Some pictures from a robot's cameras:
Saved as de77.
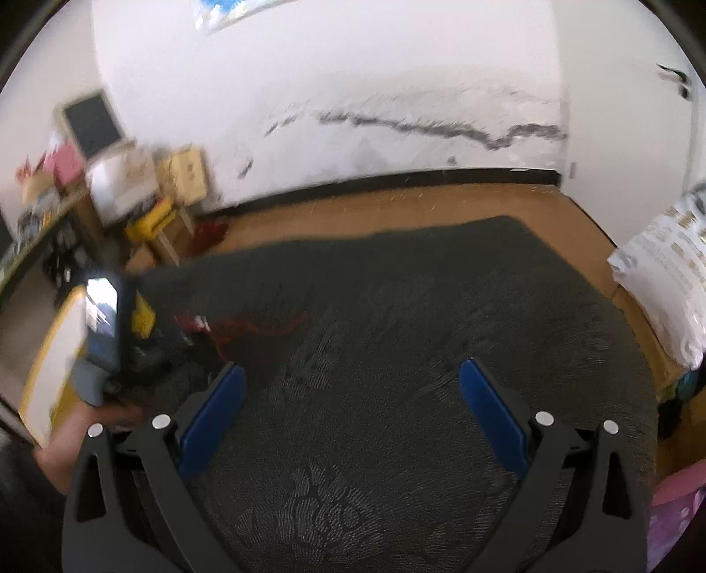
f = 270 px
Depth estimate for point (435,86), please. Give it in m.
It's 1.065 metres away.
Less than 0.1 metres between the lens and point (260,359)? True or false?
false
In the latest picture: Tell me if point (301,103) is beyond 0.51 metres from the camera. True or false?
true
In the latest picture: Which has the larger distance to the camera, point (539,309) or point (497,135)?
point (497,135)
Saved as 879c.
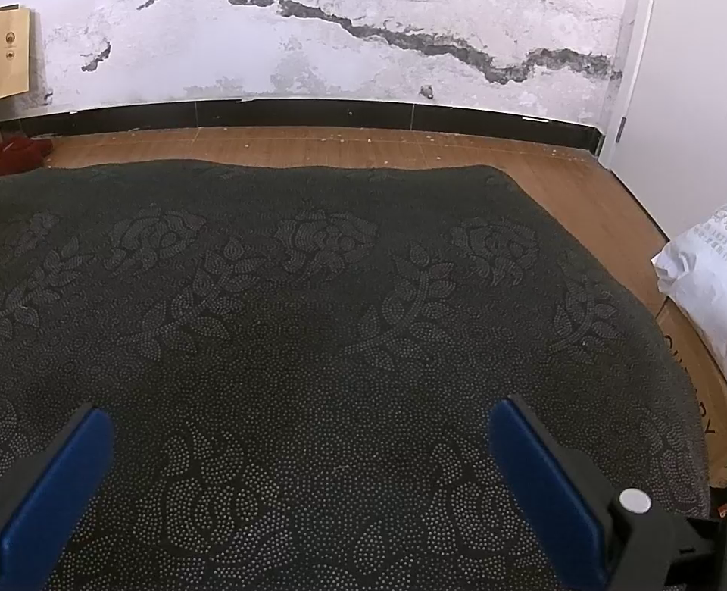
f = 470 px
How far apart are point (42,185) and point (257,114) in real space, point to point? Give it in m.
The distance is about 1.219 metres.
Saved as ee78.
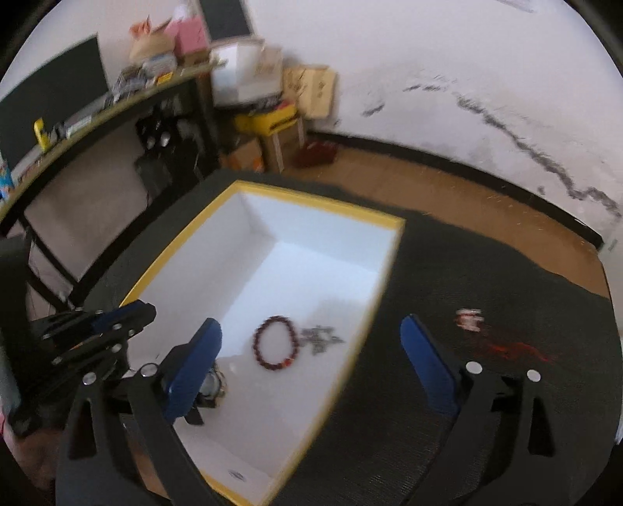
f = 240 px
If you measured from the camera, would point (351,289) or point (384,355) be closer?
Pretty sure it's point (384,355).
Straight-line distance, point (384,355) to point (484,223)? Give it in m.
1.140 metres
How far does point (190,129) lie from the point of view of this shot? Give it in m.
Looks like 0.911 metres.
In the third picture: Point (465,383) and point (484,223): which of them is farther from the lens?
Point (484,223) is deeper.
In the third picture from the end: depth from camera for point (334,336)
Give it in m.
Roughly 0.303 metres.
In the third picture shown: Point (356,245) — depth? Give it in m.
0.304 metres or so.
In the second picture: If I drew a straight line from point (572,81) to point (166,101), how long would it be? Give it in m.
~1.545 metres
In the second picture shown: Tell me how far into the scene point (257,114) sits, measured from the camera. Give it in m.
It's 1.555 metres away.
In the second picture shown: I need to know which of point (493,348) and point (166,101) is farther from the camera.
It's point (166,101).
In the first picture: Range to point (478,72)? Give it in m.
Somewhere near 0.963 metres.
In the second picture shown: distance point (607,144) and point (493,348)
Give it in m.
It comes to 1.669 metres.
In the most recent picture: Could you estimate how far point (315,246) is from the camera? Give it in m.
Looks like 0.349 metres.
